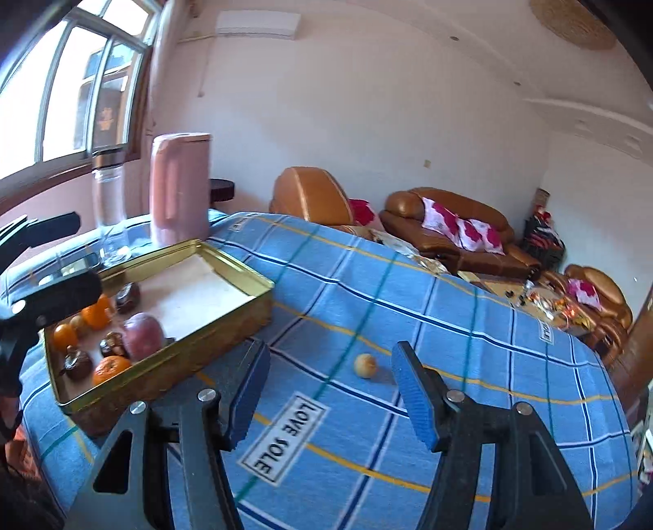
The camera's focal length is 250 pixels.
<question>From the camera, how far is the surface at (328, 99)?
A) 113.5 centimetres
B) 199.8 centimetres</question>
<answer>B</answer>
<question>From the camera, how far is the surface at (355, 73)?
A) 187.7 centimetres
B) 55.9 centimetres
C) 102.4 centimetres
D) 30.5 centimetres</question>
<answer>A</answer>
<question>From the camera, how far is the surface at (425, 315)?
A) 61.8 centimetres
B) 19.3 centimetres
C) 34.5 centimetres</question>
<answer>C</answer>
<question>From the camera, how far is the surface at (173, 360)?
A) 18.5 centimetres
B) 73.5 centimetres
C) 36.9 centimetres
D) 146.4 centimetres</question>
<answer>A</answer>
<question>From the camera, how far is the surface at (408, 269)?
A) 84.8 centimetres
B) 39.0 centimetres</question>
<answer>B</answer>
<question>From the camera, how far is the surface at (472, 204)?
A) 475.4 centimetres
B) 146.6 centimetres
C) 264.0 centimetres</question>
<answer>C</answer>
